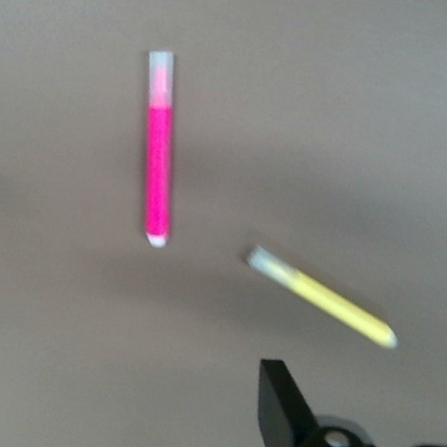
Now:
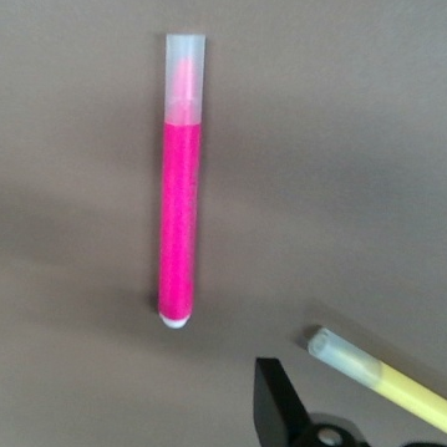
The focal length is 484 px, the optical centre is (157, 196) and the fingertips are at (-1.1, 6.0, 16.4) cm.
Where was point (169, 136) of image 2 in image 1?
[152, 114]
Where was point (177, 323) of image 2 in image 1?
[158, 240]
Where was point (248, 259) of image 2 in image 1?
[206, 198]
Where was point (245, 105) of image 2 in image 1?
[201, 95]
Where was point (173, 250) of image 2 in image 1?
[155, 188]
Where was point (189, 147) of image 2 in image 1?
[165, 121]
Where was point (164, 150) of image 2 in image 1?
[149, 123]
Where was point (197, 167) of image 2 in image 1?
[170, 134]
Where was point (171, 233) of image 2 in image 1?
[154, 177]
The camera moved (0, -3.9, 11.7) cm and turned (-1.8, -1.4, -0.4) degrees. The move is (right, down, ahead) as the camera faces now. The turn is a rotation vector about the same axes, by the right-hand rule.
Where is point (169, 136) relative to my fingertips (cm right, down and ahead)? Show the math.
In image 1: (152, 114)
Lens distortion: small
Without the rotation = (152, 114) rotated by (1.8, 1.4, 0.4) degrees = (164, 98)
Parallax in y = 98 - 136 = -38 px
Pixels from centre = 98 - 196 = -98 px
Depth = (focal length · move down - pixels from centre · move ahead) / parallax = (484 · (-3.9) - (-98) · 11.7) / (-38) = (-1887.6 - (-1146.6)) / (-38) = -741 / (-38) = 19.5 cm
Right of the camera = (x - centre x) · depth / focal length = (169 - 157) · 19.5 / 484 = 0.5 cm
Down from the camera = (y - centre y) · depth / focal length = (136 - 196) · 19.5 / 484 = -2.4 cm
Offset = (right, down, depth) - fingertips = (0.5, -2.4, 19.5) - (-1.1, 6.0, 16.4) = (1.6, -8.4, 3.1) cm
Between the fingers? no
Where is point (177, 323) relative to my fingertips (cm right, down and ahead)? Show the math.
In image 1: (158, 240)
Lens distortion: small
Without the rotation = (158, 240) rotated by (1.8, 1.4, 0.4) degrees = (170, 225)
Parallax in y = 225 - 323 = -98 px
Pixels from centre = 225 - 196 = 29 px
Depth = (focal length · move down - pixels from centre · move ahead) / parallax = (484 · (-3.9) - 29 · 11.7) / (-98) = (-1887.6 - 339.3) / (-98) = -2226.9 / (-98) = 22.7 cm
Right of the camera = (x - centre x) · depth / focal length = (177 - 157) · 22.7 / 484 = 0.9 cm
Down from the camera = (y - centre y) · depth / focal length = (323 - 196) · 22.7 / 484 = 6.0 cm
Offset = (right, down, depth) - fingertips = (0.9, 6.0, 22.7) - (-1.1, 6.0, 16.4) = (2.0, 0.0, 6.3) cm
Between the fingers? no
